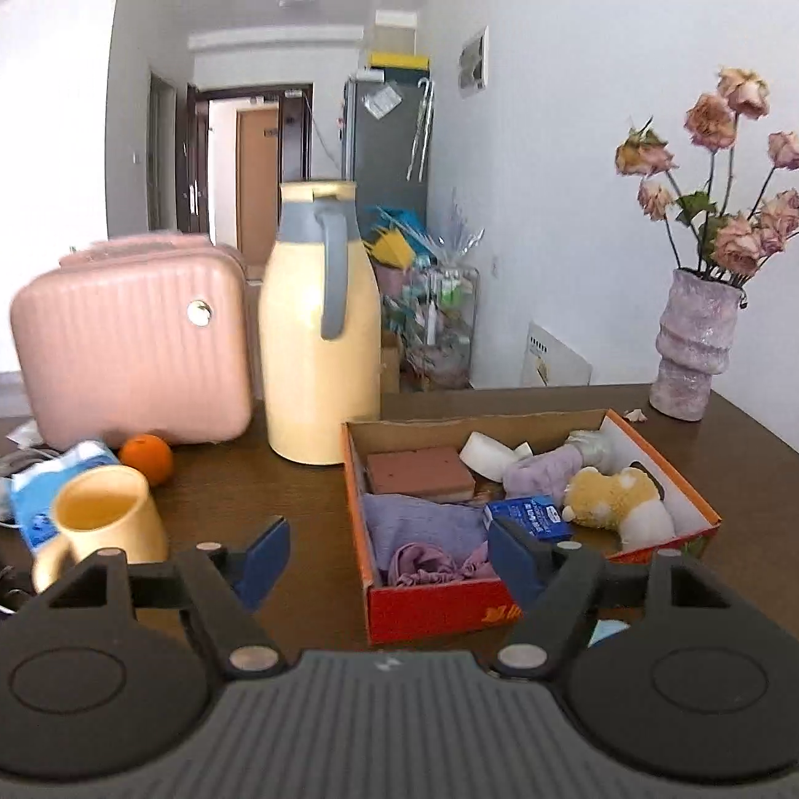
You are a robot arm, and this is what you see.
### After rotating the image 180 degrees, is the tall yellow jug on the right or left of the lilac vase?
right

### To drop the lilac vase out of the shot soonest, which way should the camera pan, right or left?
left

